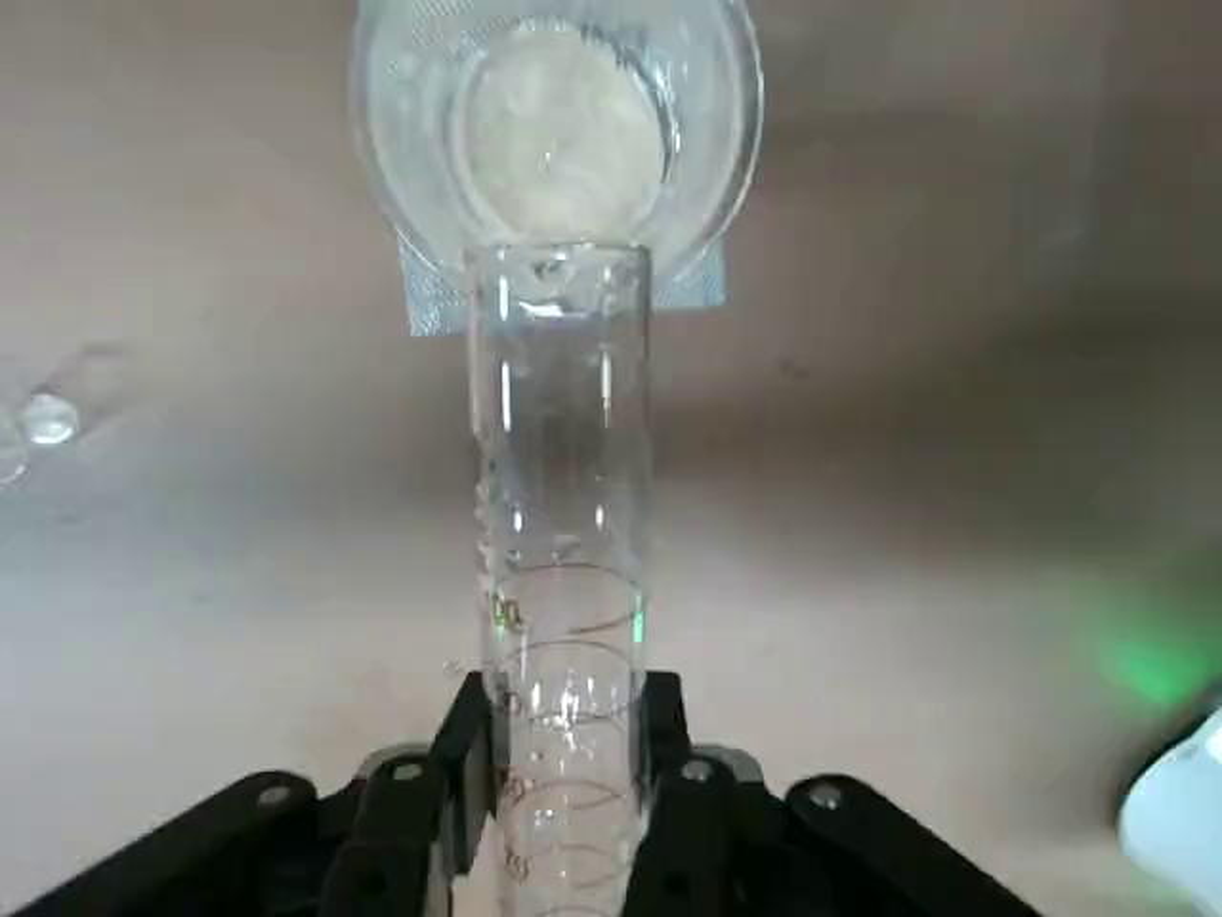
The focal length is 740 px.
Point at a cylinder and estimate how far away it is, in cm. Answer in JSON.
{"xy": [558, 310], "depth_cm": 11.5}
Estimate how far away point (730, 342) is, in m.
0.436
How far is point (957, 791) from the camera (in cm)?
56.8
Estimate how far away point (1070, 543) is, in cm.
49.9
